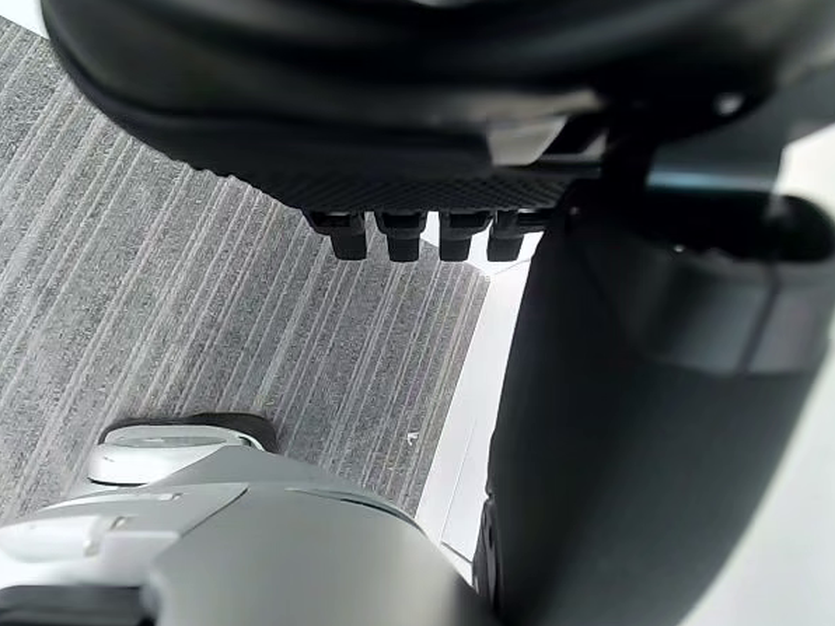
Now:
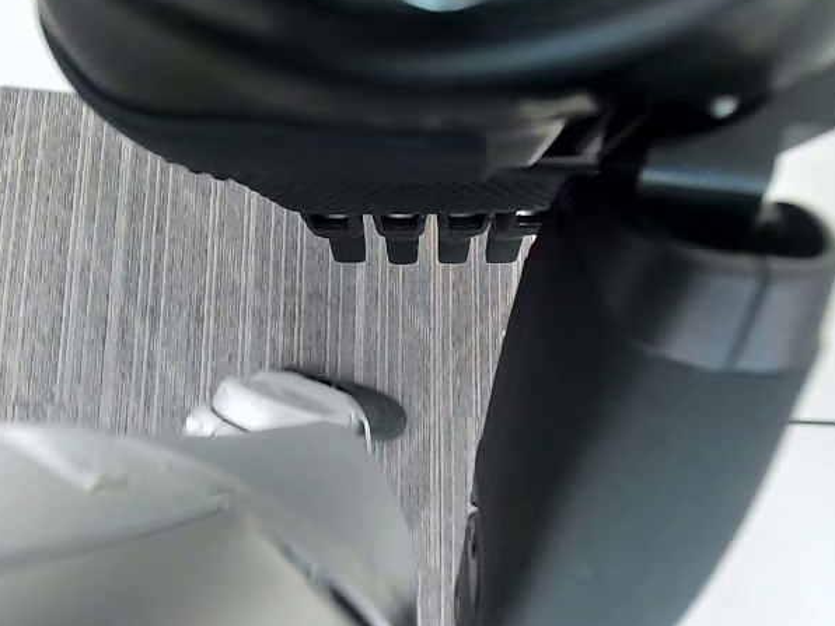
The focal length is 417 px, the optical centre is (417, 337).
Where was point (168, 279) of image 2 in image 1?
[81, 266]
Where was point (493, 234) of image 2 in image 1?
on the gripper
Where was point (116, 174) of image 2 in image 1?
[74, 143]
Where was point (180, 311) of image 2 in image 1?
[78, 303]
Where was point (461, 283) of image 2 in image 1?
[387, 371]
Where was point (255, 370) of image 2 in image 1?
[135, 391]
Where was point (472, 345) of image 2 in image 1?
[376, 435]
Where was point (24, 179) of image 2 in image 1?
out of view
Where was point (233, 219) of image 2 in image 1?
[179, 230]
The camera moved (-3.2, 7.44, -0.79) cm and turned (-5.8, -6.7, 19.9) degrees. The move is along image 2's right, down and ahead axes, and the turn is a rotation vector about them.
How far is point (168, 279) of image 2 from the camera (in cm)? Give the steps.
Match in image 1: (81, 266)
Lens distortion: small
With the camera's turn undone = (81, 266) rotated by (5.8, 6.7, -19.9) degrees = (141, 333)
Parallax in y = 333 - 279 = 54 px
Pixels from centre = 333 - 337 = -4 px
Depth = (focal length * move down - pixels from centre * move ahead) / parallax = (417 * 7.44 - (-4) * (-0.79)) / 54 = (3102.48 - 3.16) / 54 = 3099.32 / 54 = 57.4 cm
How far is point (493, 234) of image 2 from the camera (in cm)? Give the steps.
Match in image 1: it moves with the camera, so can't triangulate
Depth: about 12.2 cm
